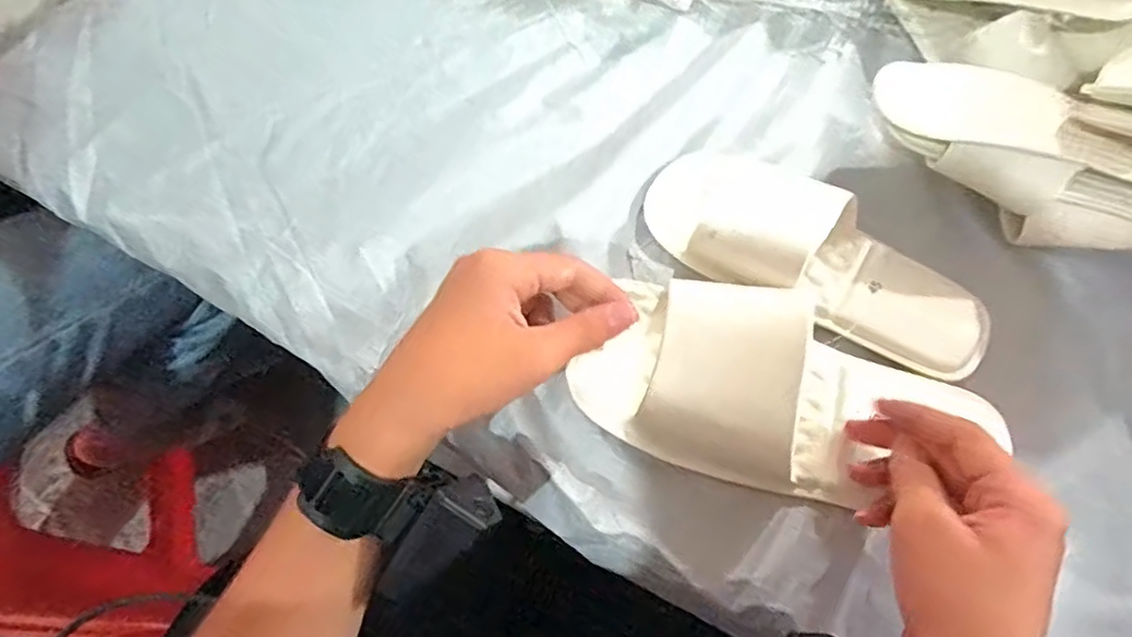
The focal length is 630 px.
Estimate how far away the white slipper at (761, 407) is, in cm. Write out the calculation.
Edge pixels: (617, 339), (1012, 452)
Real size across the view ≈ 23.8 cm
Size in pixels = √((1012 − 617)² + (452 − 339)²) = 411 px
Distance from the camera = focal length × real size / size in pixels = 630 × 23.8 / 411 = 36.5 cm
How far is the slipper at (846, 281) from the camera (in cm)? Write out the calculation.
Edge pixels: (653, 179), (988, 329)
Real size across the view ≈ 24.2 cm
Size in pixels = √((988 − 653)² + (329 − 179)²) = 367 px
Distance from the camera = focal length × real size / size in pixels = 630 × 24.2 / 367 = 41.5 cm
